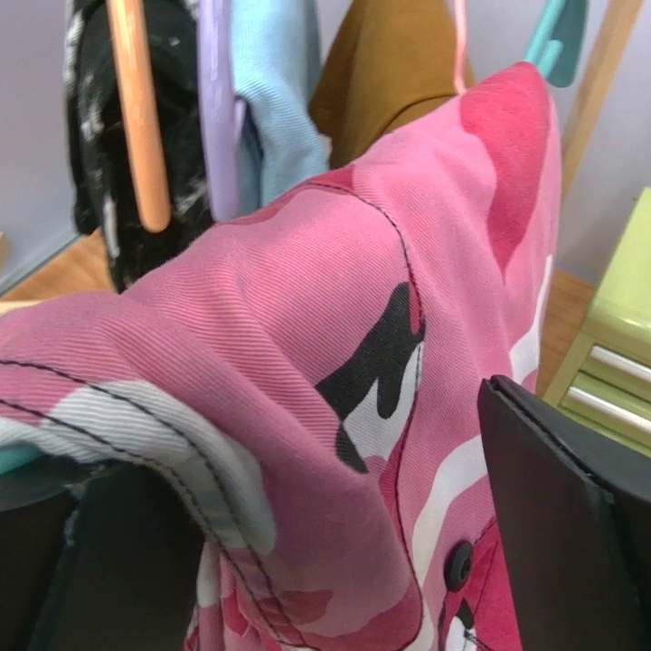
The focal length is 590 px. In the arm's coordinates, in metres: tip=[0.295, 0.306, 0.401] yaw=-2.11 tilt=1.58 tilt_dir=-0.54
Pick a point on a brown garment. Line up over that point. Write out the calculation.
Brown garment: pixel (390, 61)
Where the gripper would land: (352, 390)
Gap right in the image ≈ 0.021 m
Gap up in the image ≈ 0.270 m
Image right, in the arm's axes = (cos(yaw), sin(yaw)) = (cos(-2.11), sin(-2.11)) = (-0.513, -0.858)
Image up, in the arm's axes = (-sin(yaw), cos(yaw)) = (0.858, -0.513)
Move = gap right × image right + gap up × image up = 0.021 × (-0.513, -0.858) + 0.270 × (0.858, -0.513) = (0.221, -0.157) m
Target = tip + move = (0.295, 0.306) + (0.221, -0.157) = (0.516, 0.149) m
Distance to move = √(0.221² + (-0.157)²) = 0.271 m
Lined up to begin with (within 0.02 m)? 0.271 ≥ 0.02, so no
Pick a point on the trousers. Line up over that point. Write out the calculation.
Trousers: pixel (327, 340)
Where the gripper would land: (352, 390)
Gap right in the image ≈ -0.006 m
Gap up in the image ≈ -0.008 m, after correcting for the viewing angle (in raw pixels, the point is above the landing spot)
Image right, in the arm's axes = (cos(yaw), sin(yaw)) = (cos(-2.11), sin(-2.11)) = (-0.513, -0.858)
Image up, in the arm's axes = (-sin(yaw), cos(yaw)) = (0.858, -0.513)
Move = gap right × image right + gap up × image up = -0.006 × (-0.513, -0.858) + (-0.008) × (0.858, -0.513) = (-0.004, 0.009) m
Target = tip + move = (0.295, 0.306) + (-0.004, 0.009) = (0.291, 0.315) m
Distance to move = √((-0.004)² + 0.009²) = 0.010 m
Lined up to begin with (within 0.02 m)? 0.010 < 0.02, so yes
